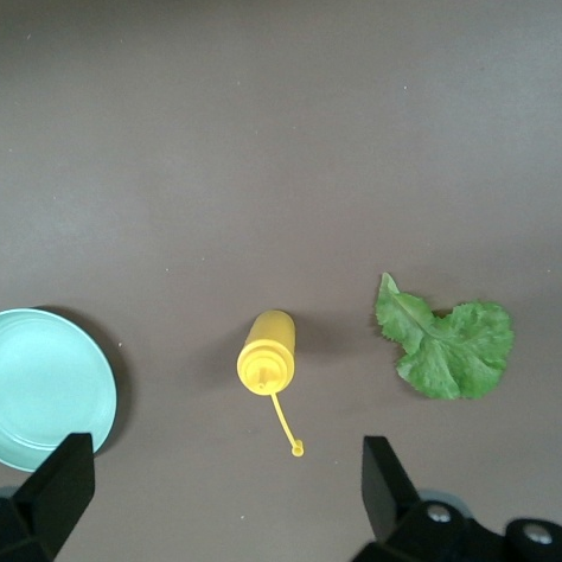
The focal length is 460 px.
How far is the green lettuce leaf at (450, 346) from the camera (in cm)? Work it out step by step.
Actual size ≈ 14.0 cm
Endpoints: (382, 327), (505, 362)
Size in pixels = √((505 − 382)² + (362 − 327)²) = 128 px
Distance from the camera = focal length × actual size / size in pixels = 460 × 14.0 / 128 = 50.3 cm
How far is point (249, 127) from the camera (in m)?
0.49
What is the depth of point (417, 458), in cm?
52.6
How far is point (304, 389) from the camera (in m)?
0.53
